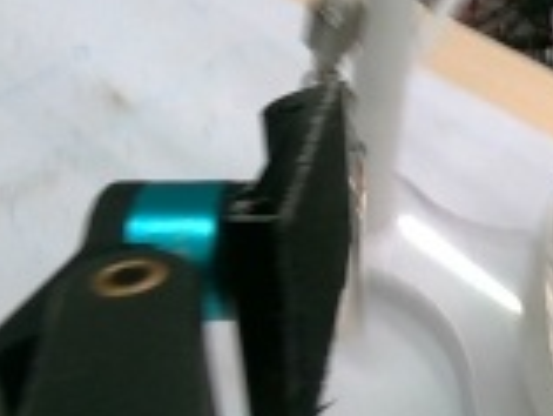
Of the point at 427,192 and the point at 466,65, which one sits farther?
the point at 466,65

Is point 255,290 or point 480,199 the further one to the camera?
point 480,199

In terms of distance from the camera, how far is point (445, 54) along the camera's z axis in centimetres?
45.3

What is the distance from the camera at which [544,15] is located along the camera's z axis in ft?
4.873

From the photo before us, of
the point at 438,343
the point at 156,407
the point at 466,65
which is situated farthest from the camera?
the point at 466,65

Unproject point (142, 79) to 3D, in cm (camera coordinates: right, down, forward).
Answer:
(-6.6, -6.6, 41.4)

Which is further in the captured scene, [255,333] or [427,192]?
[427,192]

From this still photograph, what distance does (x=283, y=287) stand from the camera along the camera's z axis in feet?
0.278

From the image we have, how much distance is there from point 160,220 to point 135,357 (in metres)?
0.026

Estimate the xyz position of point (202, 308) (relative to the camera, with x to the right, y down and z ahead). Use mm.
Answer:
(-6, 9, 73)

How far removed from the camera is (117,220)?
3.59 inches

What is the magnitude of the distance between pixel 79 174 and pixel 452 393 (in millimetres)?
193

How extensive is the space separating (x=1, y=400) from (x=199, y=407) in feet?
0.090

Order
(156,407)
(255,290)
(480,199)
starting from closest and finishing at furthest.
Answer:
(156,407)
(255,290)
(480,199)

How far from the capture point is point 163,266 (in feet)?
0.258

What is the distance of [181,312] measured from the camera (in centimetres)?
7.2

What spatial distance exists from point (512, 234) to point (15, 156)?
0.736ft

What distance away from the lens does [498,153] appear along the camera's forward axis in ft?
1.213

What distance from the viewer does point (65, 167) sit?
1.214 ft

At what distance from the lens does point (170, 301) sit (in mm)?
74

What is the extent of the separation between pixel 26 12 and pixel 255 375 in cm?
41.2

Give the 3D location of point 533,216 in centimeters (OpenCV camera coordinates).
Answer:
(11.2, 0.4, 32.1)
